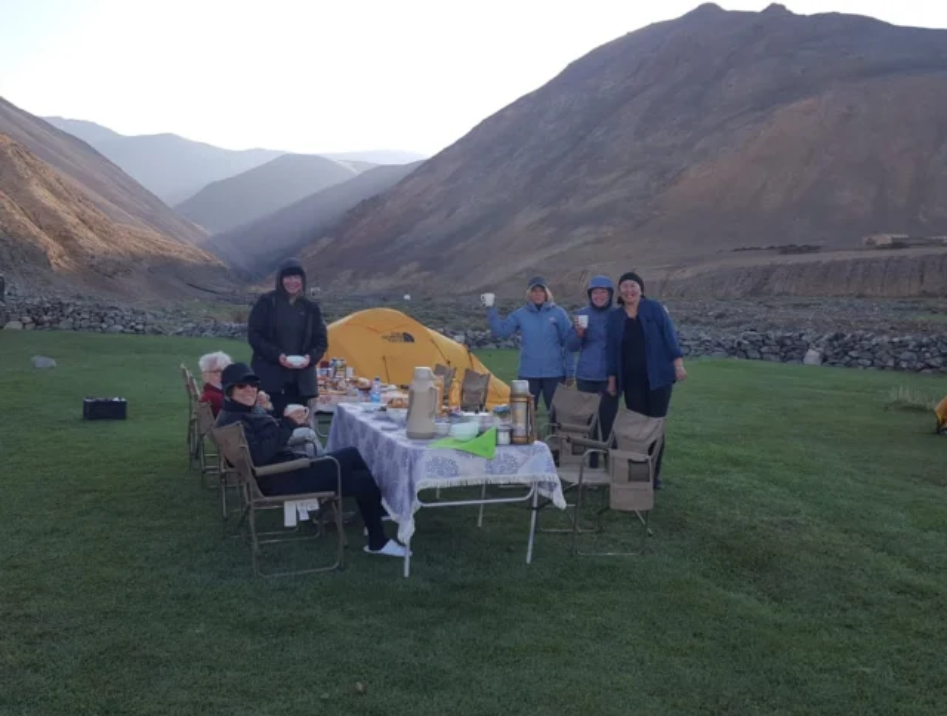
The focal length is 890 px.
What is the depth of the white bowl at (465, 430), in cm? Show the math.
Opposite edges: (448, 433), (479, 429)
Physical span: about 19.6 cm
Span in the image = sqrt((479 - 448)^2 + (433 - 429)^2) = 31 px
Depth = focal length * physical span / span in the image = 890 * 19.6 / 31 = 562.7 cm
